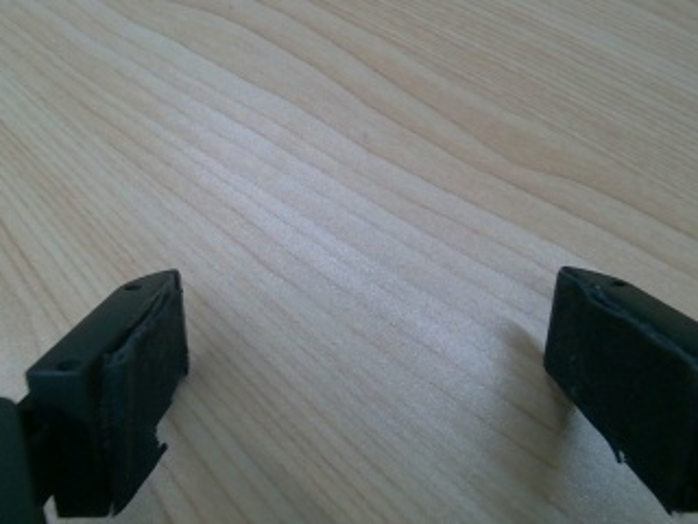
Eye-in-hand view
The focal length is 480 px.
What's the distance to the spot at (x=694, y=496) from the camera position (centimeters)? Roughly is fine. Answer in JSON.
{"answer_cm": 6}
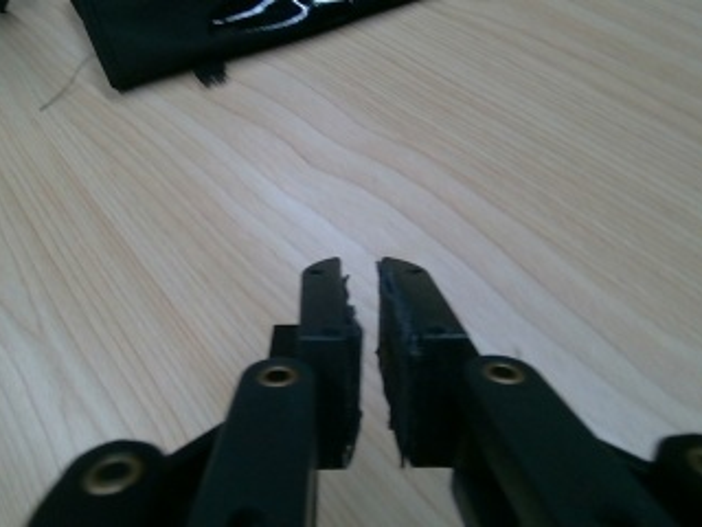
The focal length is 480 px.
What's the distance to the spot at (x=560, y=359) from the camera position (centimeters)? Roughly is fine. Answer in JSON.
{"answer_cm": 14}
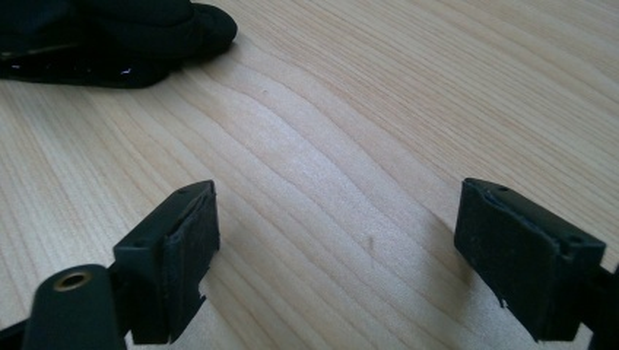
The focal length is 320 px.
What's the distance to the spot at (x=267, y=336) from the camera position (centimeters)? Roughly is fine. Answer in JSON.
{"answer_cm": 9}
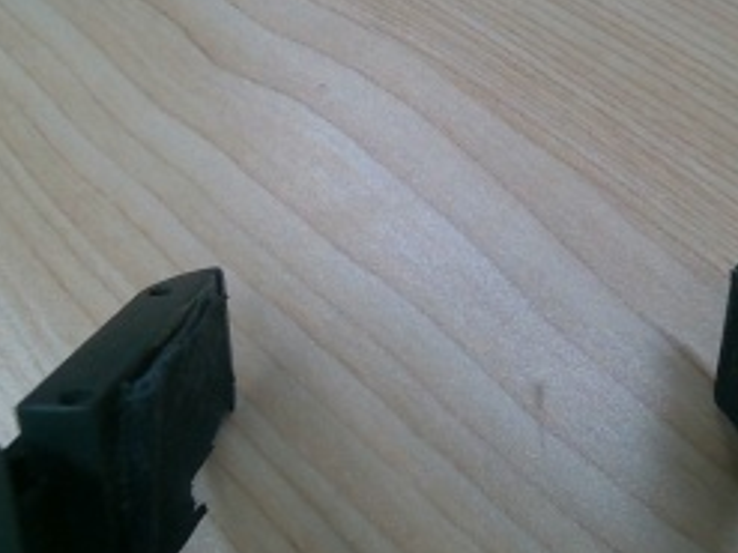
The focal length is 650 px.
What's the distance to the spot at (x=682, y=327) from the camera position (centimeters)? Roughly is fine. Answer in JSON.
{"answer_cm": 11}
